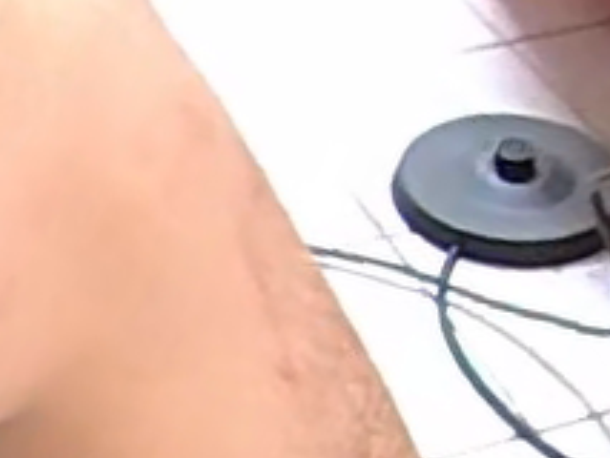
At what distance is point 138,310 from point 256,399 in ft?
0.222

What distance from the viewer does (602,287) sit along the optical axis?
116.4 cm

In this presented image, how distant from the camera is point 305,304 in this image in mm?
470

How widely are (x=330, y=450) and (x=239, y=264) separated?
0.256 ft

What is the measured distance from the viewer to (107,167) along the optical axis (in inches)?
14.68

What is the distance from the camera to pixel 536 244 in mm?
1215

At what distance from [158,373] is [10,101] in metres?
0.100

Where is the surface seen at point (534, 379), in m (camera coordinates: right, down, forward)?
(0.145, 0.095, 1.096)

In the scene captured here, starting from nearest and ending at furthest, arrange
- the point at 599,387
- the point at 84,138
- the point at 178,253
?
the point at 84,138
the point at 178,253
the point at 599,387

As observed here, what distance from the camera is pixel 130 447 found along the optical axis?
431mm

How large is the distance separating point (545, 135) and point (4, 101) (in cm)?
98.5

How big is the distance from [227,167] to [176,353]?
4.8 centimetres

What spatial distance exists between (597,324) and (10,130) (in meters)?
0.836

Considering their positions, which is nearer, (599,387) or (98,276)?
(98,276)

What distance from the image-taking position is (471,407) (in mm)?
1074

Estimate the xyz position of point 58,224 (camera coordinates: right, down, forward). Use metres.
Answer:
(-0.052, -0.001, 0.367)

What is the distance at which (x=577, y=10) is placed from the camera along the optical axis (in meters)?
1.600

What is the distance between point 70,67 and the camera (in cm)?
36.4

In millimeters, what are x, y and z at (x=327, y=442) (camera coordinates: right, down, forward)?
(6, 60, 487)

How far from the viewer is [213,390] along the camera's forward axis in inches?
17.50

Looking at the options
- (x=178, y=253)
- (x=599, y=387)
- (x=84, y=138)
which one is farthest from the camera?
(x=599, y=387)
